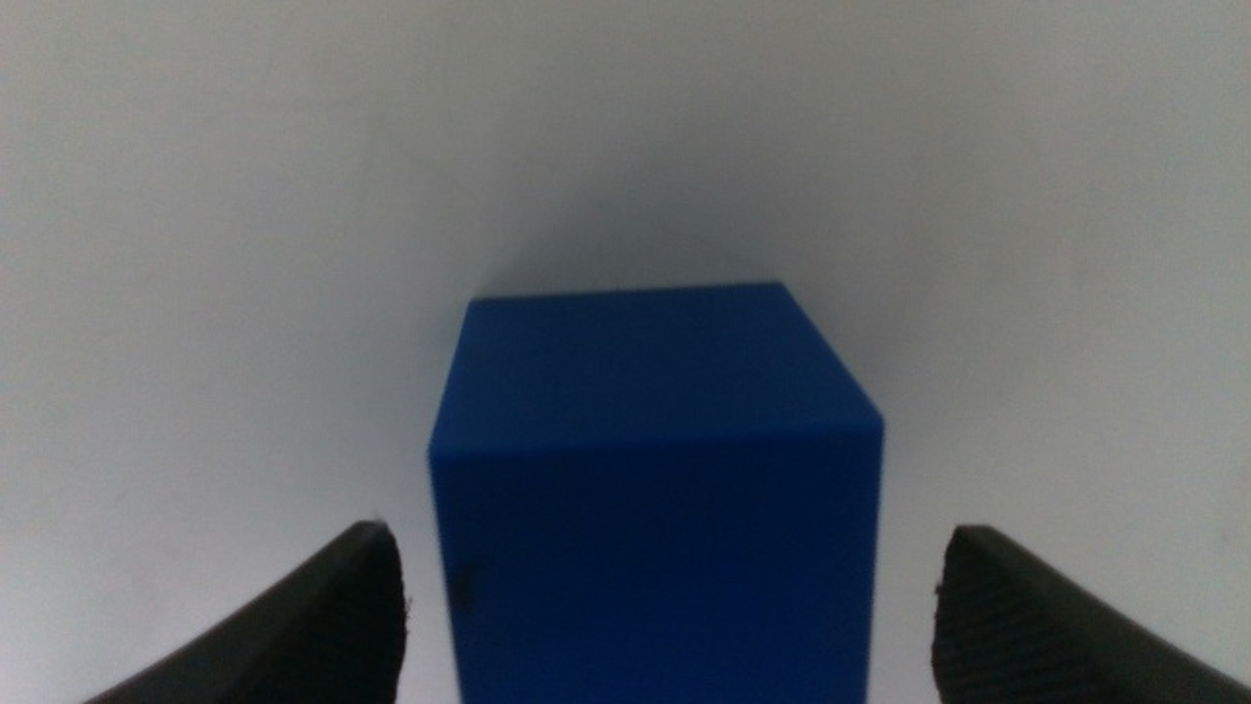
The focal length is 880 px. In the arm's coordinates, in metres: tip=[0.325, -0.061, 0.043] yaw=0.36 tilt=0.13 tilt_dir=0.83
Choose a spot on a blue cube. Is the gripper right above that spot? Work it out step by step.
Blue cube: pixel (655, 450)
Where the gripper would land: (667, 595)
Gap right in the picture: about -0.004 m
Gap up in the picture: about 0.029 m
Picture right, in the arm's axes = (cos(yaw), sin(yaw)) = (cos(0.36), sin(0.36)) = (0.936, 0.352)
Picture up, in the arm's axes = (-sin(yaw), cos(yaw)) = (-0.352, 0.936)
Move = gap right * picture right + gap up * picture up = -0.004 * (0.936, 0.352) + 0.029 * (-0.352, 0.936) = (-0.014, 0.026) m
Goal = tip + move = (0.325, -0.061) + (-0.014, 0.026) = (0.311, -0.035) m
Distance to move = sqrt((-0.014)^2 + 0.026^2) = 0.030 m
Lined up (within 0.02 m)? 0.030 >= 0.02, so no
